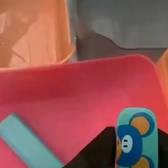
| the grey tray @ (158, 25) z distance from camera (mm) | 306 |
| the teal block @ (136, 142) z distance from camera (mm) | 82 |
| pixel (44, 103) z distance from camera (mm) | 241 |
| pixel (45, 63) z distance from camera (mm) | 258 |
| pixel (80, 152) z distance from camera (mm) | 77 |
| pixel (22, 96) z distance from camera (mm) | 226 |
